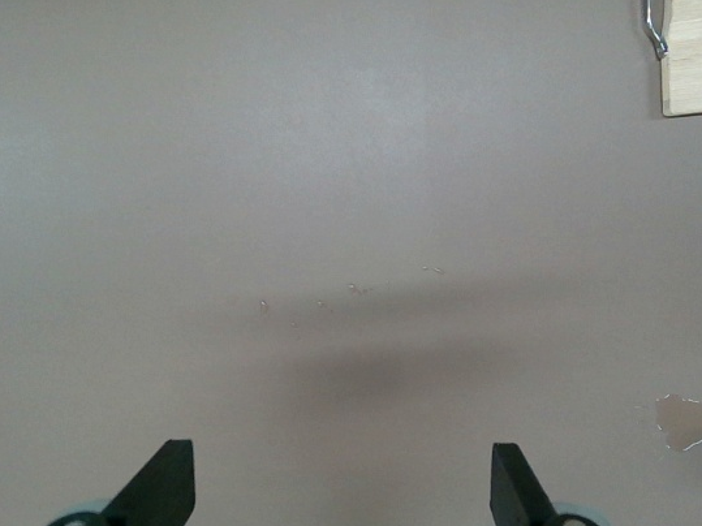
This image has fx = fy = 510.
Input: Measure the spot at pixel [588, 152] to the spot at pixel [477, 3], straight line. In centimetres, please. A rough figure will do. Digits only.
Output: 19
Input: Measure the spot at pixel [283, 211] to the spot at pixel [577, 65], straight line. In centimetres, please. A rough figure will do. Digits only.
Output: 35
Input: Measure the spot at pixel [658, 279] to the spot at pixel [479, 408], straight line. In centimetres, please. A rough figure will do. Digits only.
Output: 25
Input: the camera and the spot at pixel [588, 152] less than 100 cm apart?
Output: yes
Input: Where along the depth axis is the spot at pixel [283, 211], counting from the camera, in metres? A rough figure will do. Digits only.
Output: 0.56
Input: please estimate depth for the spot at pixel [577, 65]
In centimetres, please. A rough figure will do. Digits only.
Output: 51
